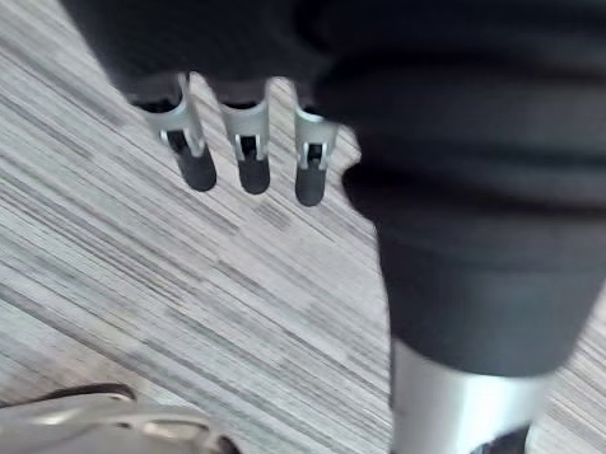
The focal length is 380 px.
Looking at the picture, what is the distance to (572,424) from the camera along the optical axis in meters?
0.671

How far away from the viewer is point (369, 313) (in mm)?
582

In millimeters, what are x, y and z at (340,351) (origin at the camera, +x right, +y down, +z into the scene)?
(56, 186, 555)

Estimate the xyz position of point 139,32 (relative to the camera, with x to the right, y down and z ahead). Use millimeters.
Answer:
(-34, -40, 86)

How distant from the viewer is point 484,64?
54 millimetres

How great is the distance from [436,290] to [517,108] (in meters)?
0.031

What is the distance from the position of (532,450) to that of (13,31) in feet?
3.291

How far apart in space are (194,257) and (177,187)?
9.7 centimetres

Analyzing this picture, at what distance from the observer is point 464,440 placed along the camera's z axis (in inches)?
3.10

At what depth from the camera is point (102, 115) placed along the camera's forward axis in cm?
52.2

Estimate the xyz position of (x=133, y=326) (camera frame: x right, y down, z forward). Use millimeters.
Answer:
(-214, 126, 479)

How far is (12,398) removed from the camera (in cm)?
42.5

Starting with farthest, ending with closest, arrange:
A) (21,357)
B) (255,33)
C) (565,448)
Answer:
1. (565,448)
2. (21,357)
3. (255,33)

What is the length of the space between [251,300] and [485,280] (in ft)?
1.601

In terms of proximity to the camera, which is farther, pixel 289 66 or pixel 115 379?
pixel 115 379

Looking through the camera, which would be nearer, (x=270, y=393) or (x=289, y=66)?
(x=289, y=66)

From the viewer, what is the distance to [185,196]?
20.98 inches

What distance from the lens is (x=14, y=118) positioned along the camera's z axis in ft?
1.607

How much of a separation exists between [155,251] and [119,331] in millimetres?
110

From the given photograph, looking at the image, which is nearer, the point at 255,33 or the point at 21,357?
the point at 255,33

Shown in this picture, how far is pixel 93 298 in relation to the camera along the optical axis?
0.473 meters

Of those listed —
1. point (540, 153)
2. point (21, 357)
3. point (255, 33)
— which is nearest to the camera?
point (540, 153)

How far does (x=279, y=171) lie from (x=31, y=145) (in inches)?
12.21
